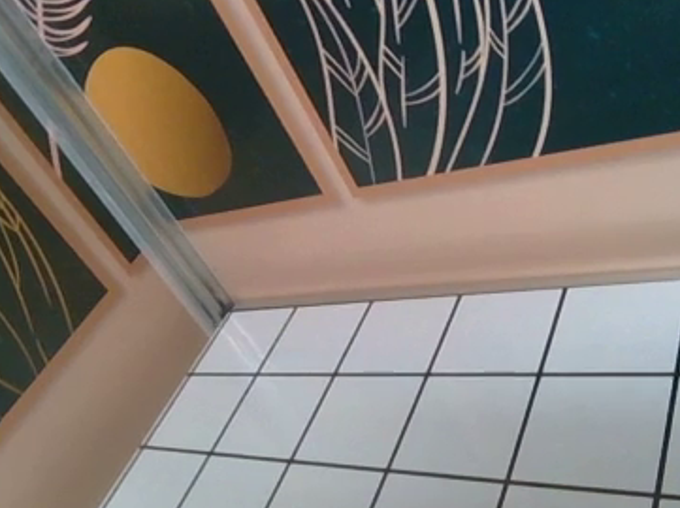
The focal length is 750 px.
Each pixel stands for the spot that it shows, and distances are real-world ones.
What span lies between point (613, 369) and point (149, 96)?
50.3cm

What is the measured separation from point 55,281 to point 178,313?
6.69 inches

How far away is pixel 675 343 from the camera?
0.550 m

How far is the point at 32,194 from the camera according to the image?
0.766m

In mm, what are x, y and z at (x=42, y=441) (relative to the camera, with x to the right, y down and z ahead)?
(-305, 192, 734)

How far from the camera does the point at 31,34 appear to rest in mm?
751

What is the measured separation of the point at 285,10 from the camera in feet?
2.036

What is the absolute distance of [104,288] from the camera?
82.3 cm

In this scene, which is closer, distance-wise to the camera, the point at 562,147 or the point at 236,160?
the point at 562,147

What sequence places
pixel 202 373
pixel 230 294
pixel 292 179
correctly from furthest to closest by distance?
pixel 230 294 → pixel 202 373 → pixel 292 179

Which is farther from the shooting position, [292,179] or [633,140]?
[292,179]

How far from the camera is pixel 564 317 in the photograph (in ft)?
2.044

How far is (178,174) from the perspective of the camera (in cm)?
81.7

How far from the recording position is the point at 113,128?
31.80 inches

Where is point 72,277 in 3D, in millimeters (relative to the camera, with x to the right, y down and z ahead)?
(-290, 26, 794)

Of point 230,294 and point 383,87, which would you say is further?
point 230,294

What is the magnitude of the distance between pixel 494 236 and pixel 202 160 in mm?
312

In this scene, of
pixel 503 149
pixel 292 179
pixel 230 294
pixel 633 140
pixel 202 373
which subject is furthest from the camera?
pixel 230 294

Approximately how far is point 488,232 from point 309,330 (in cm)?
21.2

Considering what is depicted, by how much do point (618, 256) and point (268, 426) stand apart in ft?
1.133

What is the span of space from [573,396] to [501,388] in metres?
0.058

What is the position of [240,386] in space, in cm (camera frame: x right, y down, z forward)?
(-10.3, 13.7, 75.7)

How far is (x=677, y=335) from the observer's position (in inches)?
21.87
